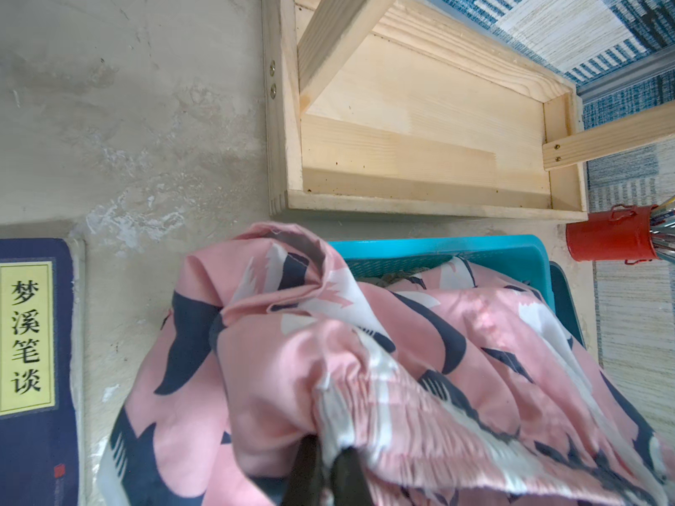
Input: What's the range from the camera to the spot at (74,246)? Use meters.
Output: Roughly 0.202 m
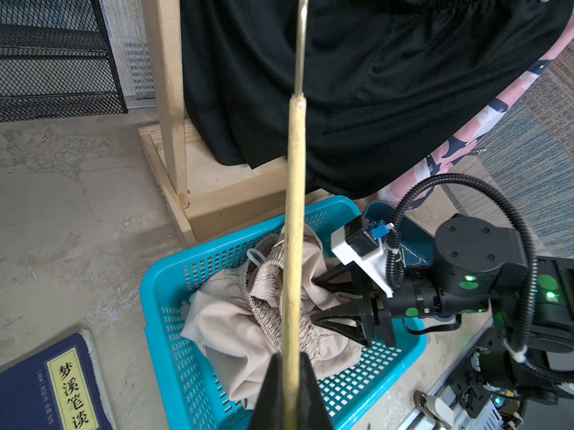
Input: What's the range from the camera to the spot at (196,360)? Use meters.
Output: Roughly 0.341 m
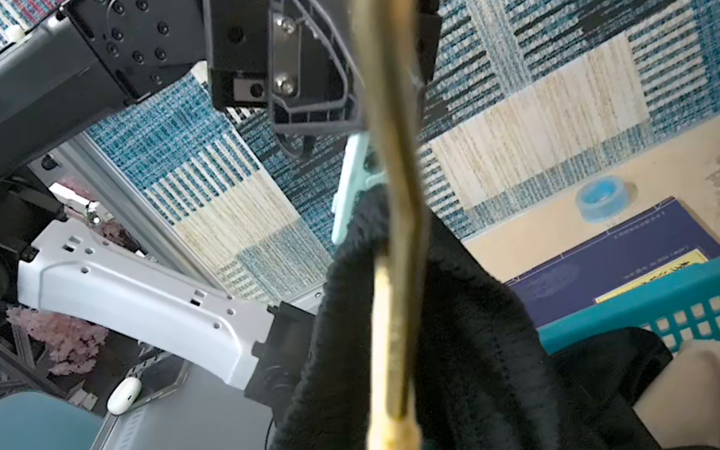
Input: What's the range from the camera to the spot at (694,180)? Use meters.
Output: Roughly 0.536 m
